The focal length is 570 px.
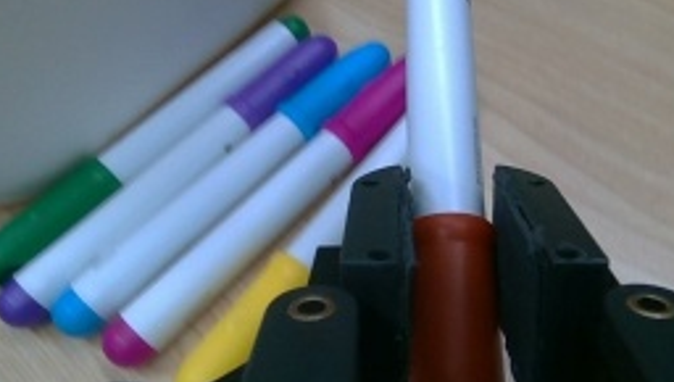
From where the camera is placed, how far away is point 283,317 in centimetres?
7.1

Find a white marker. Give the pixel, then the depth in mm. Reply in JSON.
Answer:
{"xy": [443, 109], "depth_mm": 105}

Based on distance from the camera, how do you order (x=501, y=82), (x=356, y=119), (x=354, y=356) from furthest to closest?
(x=501, y=82) → (x=356, y=119) → (x=354, y=356)

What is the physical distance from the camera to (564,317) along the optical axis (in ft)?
0.24

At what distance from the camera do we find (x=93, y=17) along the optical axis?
164mm

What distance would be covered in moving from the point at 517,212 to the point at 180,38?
14.5 centimetres

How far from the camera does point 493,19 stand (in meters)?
0.22

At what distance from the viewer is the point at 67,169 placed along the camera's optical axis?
0.19m

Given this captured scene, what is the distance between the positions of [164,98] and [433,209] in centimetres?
13.5

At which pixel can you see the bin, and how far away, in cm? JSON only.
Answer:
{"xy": [43, 30], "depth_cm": 15.5}

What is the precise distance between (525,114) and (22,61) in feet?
0.51

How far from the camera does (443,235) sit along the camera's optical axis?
94 millimetres

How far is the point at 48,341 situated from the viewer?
176mm

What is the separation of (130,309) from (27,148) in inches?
2.24

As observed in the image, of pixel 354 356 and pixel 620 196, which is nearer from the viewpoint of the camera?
pixel 354 356

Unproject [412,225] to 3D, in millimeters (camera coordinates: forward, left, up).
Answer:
(98, -13, -6)

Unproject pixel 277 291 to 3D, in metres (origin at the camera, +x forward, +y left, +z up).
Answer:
(0.160, 0.016, -0.027)

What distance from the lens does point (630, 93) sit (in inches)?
7.78

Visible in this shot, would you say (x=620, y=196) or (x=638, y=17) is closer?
(x=620, y=196)
